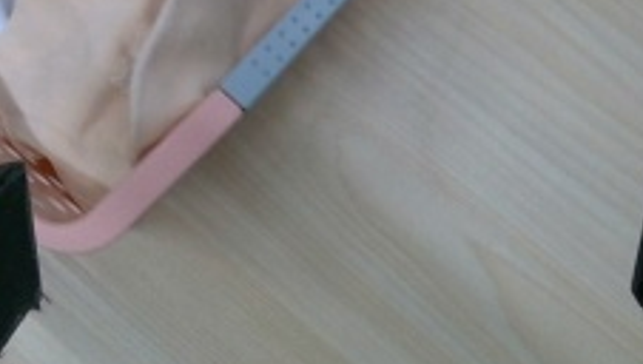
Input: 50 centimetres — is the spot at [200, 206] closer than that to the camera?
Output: yes
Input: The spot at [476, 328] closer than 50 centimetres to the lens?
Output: yes
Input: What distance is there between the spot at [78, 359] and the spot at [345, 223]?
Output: about 11.9 centimetres
